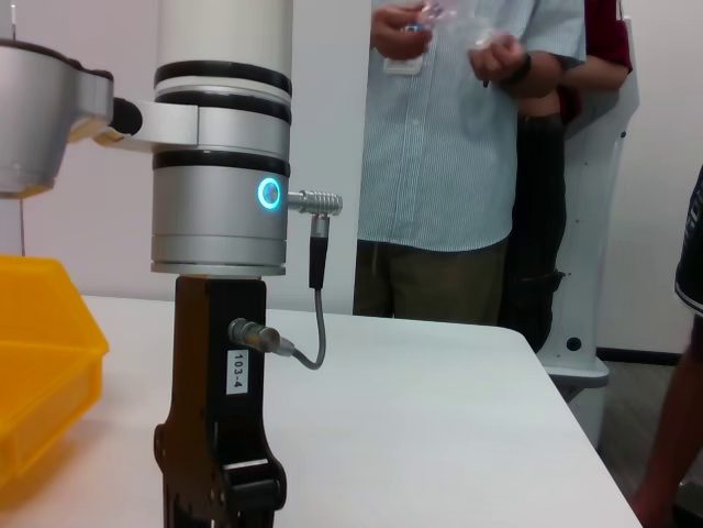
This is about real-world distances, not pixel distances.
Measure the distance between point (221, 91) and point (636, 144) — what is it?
9.399ft

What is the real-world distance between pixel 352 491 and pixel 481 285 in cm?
78.8

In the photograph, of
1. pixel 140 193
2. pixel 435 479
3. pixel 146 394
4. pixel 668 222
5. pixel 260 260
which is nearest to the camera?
pixel 260 260

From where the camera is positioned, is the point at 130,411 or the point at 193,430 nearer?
the point at 193,430

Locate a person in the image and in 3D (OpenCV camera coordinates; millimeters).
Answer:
(462, 165), at (195, -167, 1102)

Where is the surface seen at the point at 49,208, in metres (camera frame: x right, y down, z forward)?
(-0.346, -0.069, 0.794)

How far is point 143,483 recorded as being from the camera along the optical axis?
16.55 inches

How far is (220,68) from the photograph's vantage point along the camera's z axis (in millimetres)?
260

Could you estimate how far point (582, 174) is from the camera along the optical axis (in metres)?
1.894

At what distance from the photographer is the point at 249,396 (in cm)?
27.8

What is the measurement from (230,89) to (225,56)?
0.012m

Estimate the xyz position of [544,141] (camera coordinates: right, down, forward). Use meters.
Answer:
(0.476, -0.299, 1.603)

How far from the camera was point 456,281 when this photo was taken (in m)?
1.150

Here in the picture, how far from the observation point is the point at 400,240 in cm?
114.1

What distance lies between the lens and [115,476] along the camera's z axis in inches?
16.78

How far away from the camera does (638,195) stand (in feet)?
9.348

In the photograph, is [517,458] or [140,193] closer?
[517,458]

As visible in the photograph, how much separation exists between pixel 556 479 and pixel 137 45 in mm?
613
